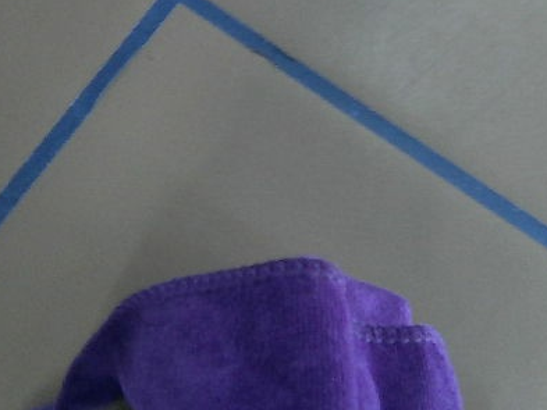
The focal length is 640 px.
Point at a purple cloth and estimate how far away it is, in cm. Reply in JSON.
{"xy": [283, 380], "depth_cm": 24.0}
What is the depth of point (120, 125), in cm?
31.5
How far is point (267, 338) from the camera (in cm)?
24.9
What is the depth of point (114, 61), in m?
0.321
